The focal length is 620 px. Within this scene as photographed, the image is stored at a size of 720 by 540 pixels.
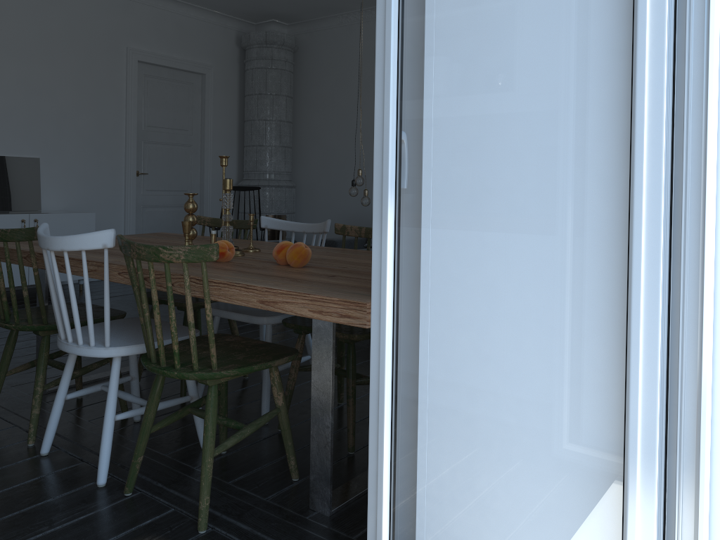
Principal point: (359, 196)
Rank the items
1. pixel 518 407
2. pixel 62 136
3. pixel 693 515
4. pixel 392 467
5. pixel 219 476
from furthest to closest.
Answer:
pixel 518 407, pixel 392 467, pixel 62 136, pixel 219 476, pixel 693 515

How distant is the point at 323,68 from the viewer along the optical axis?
25.4 ft

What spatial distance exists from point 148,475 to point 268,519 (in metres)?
0.52

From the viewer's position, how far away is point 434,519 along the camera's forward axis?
564 inches

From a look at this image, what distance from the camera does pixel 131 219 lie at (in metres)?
6.68

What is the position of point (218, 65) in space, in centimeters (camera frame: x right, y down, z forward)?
(-175, -162, 763)

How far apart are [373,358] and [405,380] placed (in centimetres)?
1487

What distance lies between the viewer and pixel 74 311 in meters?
2.06

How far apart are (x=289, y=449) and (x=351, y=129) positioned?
18.6ft

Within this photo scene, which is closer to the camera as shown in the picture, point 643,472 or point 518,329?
point 643,472

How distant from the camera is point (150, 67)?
6.93 m

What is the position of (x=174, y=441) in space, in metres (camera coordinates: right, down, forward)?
(-0.71, 0.95, 2.39)

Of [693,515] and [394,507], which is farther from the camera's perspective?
[394,507]

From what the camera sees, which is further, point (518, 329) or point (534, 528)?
point (518, 329)

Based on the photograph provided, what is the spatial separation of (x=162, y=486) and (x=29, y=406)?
107 cm

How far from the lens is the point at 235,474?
6.96 ft

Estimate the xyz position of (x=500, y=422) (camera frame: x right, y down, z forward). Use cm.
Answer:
(351, 567, 1548)

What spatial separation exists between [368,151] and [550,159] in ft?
35.1

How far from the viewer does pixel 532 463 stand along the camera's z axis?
15152 millimetres

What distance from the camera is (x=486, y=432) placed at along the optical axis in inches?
605

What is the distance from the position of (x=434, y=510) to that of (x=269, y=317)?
45.3 ft

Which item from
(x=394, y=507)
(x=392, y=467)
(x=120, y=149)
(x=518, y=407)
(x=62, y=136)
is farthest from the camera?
(x=518, y=407)

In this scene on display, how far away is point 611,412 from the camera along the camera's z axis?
610 inches
